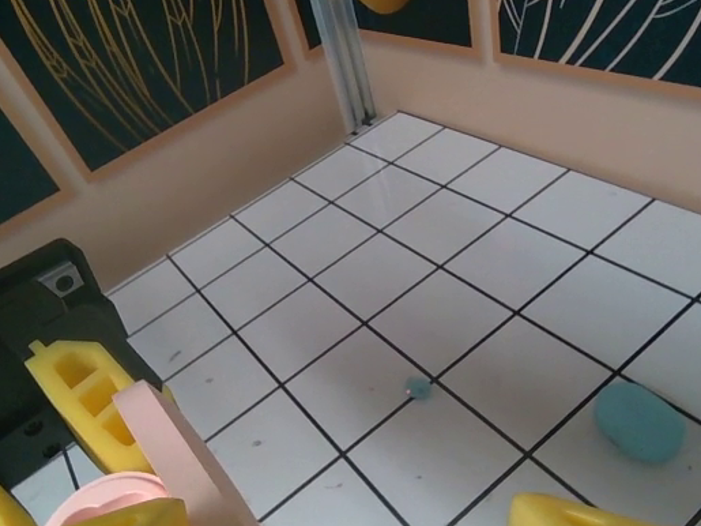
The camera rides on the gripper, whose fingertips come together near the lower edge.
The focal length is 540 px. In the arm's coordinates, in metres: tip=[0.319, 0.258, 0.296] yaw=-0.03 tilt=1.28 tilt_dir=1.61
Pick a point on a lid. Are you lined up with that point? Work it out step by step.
Lid: at (195, 498)
Where the gripper would land if it went straight down: below the image
Offset right in the image ≈ -0.027 m
Offset up in the image ≈ 0.005 m
Image right, in the arm's axes = (cos(yaw), sin(yaw)) = (cos(-0.03), sin(-0.03)) = (1.000, -0.030)
Image up, in the arm's axes = (-sin(yaw), cos(yaw)) = (0.030, 1.000)
Move = offset right * image right + offset up * image up = -0.027 * (1.000, -0.030) + 0.005 * (0.030, 1.000) = (-0.027, 0.006) m
New position = tip + move = (0.319, 0.258) + (-0.027, 0.006) = (0.292, 0.264) m
Length of the move = sqrt((-0.027)^2 + 0.006^2) = 0.028 m
Lined up (within 0.02 m)? 0.028 >= 0.02, so no
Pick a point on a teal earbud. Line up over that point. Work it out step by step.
Teal earbud: at (418, 389)
Where the gripper would land if it went straight down: below the image
Offset right in the image ≈ 0.000 m
Offset up in the image ≈ 0.245 m
Image right, in the arm's axes = (cos(yaw), sin(yaw)) = (cos(-0.03), sin(-0.03)) = (1.000, -0.030)
Image up, in the arm's axes = (-sin(yaw), cos(yaw)) = (0.030, 1.000)
Move = offset right * image right + offset up * image up = 0.000 * (1.000, -0.030) + 0.245 * (0.030, 1.000) = (0.007, 0.245) m
New position = tip + move = (0.319, 0.258) + (0.007, 0.245) = (0.326, 0.503) m
Length of the move = sqrt(0.007^2 + 0.245^2) = 0.245 m
Lined up to begin with (within 0.02 m)? 0.245 >= 0.02, so no
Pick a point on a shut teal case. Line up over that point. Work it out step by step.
Shut teal case: at (637, 421)
Where the gripper would land if it went straight down: below the image
Offset right in the image ≈ 0.143 m
Offset up in the image ≈ 0.171 m
Image right, in the arm's axes = (cos(yaw), sin(yaw)) = (cos(-0.03), sin(-0.03)) = (1.000, -0.030)
Image up, in the arm's axes = (-sin(yaw), cos(yaw)) = (0.030, 1.000)
Move = offset right * image right + offset up * image up = 0.143 * (1.000, -0.030) + 0.171 * (0.030, 1.000) = (0.148, 0.167) m
New position = tip + move = (0.319, 0.258) + (0.148, 0.167) = (0.467, 0.425) m
Length of the move = sqrt(0.148^2 + 0.167^2) = 0.223 m
Lined up to begin with (within 0.02 m)? 0.223 >= 0.02, so no
